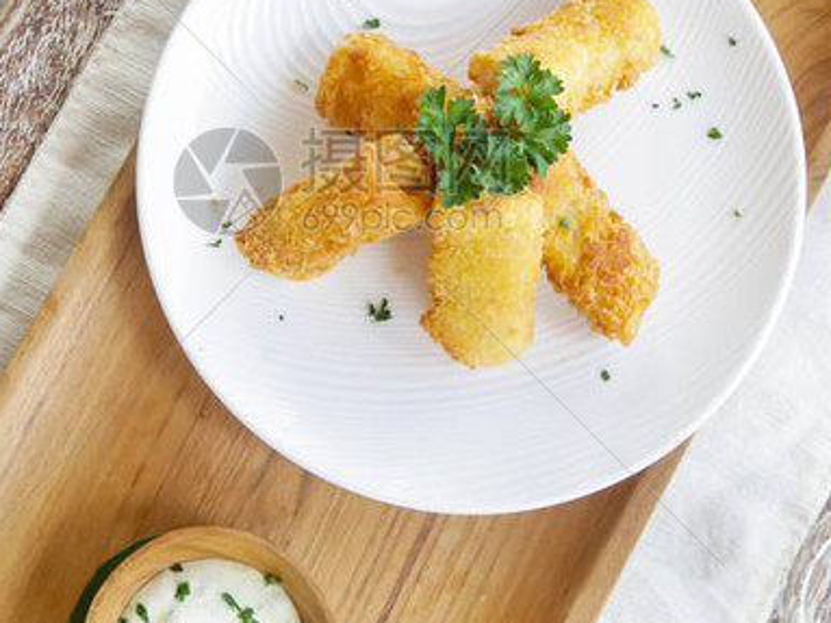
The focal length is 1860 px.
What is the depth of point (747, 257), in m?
0.630
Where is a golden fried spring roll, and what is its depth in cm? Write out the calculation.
Pixel: (339, 211)
Endpoints: (248, 257), (428, 163)
Size in pixels = √((428 - 248)² + (257 - 163)²) = 203 px
Actual size ≈ 6.6 cm
Depth = focal length × actual size / size in pixels = 1860 × 6.6 / 203 = 60.5 cm
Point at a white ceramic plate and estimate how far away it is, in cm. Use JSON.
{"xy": [632, 146], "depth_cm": 64.6}
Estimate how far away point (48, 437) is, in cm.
63.6
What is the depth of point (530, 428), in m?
0.627
